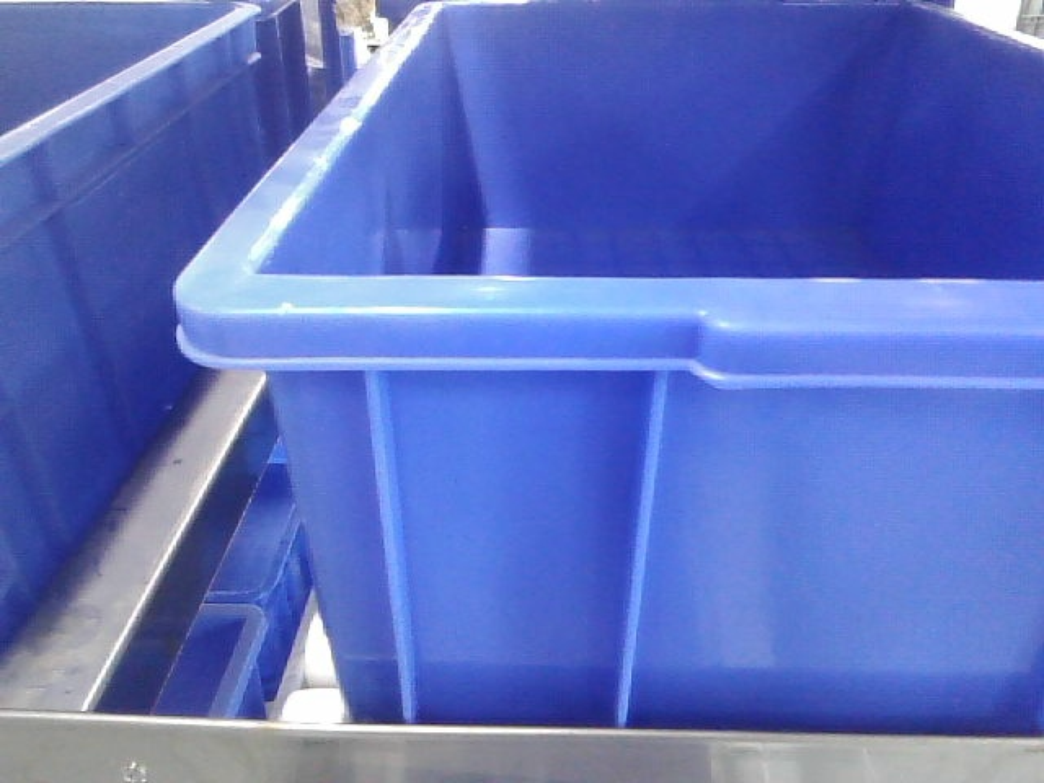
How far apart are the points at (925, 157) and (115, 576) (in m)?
0.514
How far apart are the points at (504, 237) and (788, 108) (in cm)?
23.3
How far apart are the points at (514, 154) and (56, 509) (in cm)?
42.0
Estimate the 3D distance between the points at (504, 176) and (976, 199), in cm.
32.6
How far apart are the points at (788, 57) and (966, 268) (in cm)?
21.7
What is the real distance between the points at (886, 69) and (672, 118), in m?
0.154
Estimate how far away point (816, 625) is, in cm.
24.1
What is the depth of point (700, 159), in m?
0.615
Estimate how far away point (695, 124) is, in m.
0.603
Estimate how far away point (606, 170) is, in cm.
62.0
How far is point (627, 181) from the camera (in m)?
0.624
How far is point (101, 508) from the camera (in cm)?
35.1
